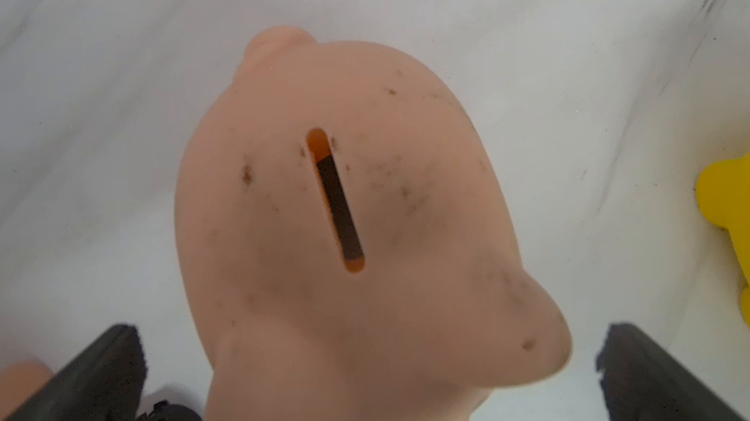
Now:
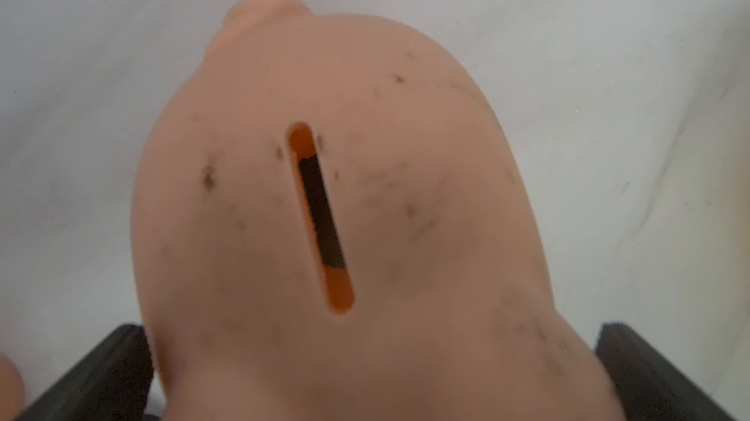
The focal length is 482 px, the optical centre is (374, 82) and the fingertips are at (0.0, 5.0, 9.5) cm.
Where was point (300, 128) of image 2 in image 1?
[317, 132]
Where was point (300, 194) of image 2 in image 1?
[320, 183]
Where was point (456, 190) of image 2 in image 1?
[439, 175]
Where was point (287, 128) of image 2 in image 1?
[306, 133]
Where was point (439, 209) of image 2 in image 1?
[427, 190]
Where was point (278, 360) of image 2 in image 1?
[304, 307]
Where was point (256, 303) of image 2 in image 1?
[284, 265]
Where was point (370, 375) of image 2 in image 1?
[375, 313]
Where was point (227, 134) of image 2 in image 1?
[258, 140]
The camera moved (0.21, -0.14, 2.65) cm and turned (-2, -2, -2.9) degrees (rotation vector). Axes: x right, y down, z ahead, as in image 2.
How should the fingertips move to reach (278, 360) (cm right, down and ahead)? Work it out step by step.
Same point in image 1: (304, 307)
Lens distortion: small
Without the rotation = (304, 307) rotated by (2, 2, 2.9) degrees = (311, 283)
Parallax in y = 283 - 360 = -77 px
Pixels from centre = 283 - 82 = 201 px
Depth = (focal length * move down - pixels from centre * move ahead) / parallax = (482 * (-0.14) - 201 * 2.65) / (-77) = (-67.48 - 532.65) / (-77) = -600.13 / (-77) = 7.8 cm
Right of the camera: about -1.5 cm
Down from the camera: about 4.2 cm
Offset = (right, down, depth) - fingertips = (-1.5, 4.2, 7.8) - (0.0, 5.0, 9.5) = (-1.5, -0.8, -1.7) cm
Between the fingers? maybe
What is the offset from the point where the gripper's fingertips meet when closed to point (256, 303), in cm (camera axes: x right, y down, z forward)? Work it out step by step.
Same point in image 1: (284, 265)
Lens distortion: small
Without the rotation = (284, 265) rotated by (2, 2, 2.9) degrees = (294, 241)
Parallax in y = 241 - 303 = -62 px
Pixels from centre = 241 - 82 = 159 px
Depth = (focal length * move down - pixels from centre * move ahead) / parallax = (482 * (-0.14) - 159 * 2.65) / (-62) = (-67.48 - 421.35) / (-62) = -488.83 / (-62) = 7.9 cm
Right of the camera: about -1.9 cm
Down from the camera: about 3.4 cm
Offset = (right, down, depth) - fingertips = (-1.9, 3.4, 7.9) - (0.0, 5.0, 9.5) = (-1.9, -1.6, -1.6) cm
Between the fingers? no
